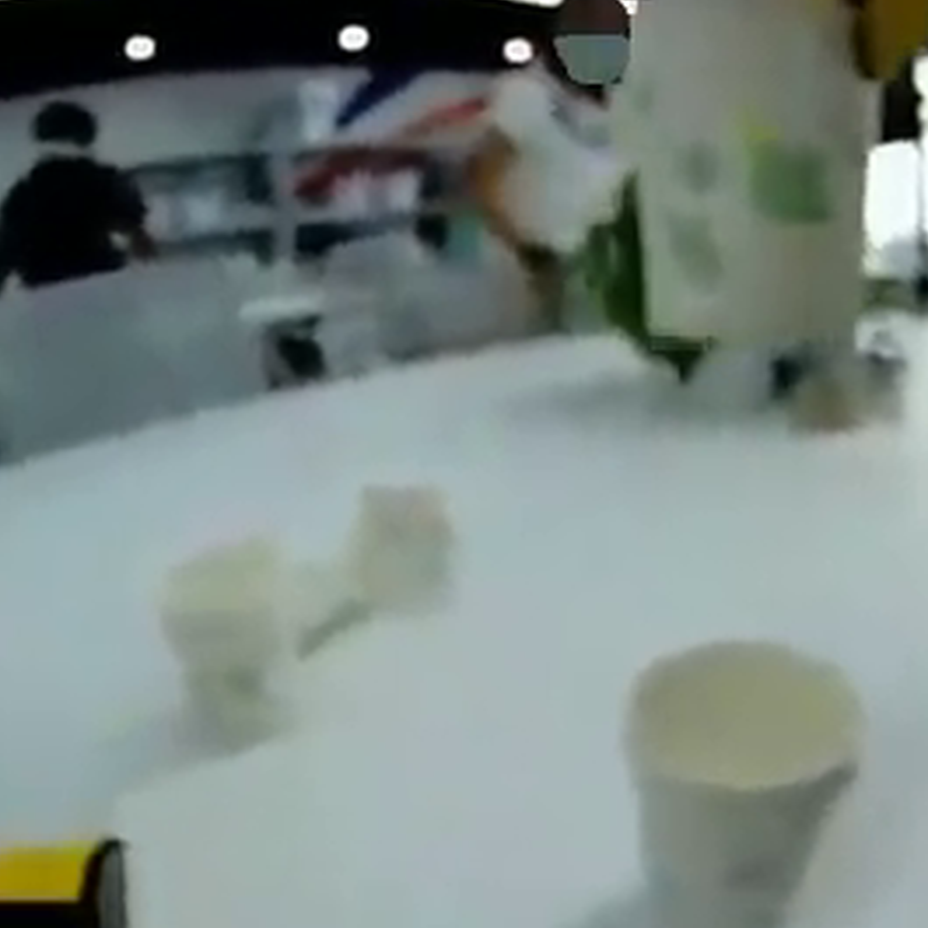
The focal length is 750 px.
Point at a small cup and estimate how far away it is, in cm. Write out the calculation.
Position in the image: (404, 541)
Edges: (351, 549), (453, 549)
Apparent size = 453 - 351 = 102 px
Actual size ≈ 6.3 cm
Depth = focal length × actual size / apparent size = 750 × 6.3 / 102 = 46.3 cm
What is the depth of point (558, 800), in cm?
30.7
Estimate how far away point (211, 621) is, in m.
0.317
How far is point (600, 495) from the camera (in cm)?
65.1
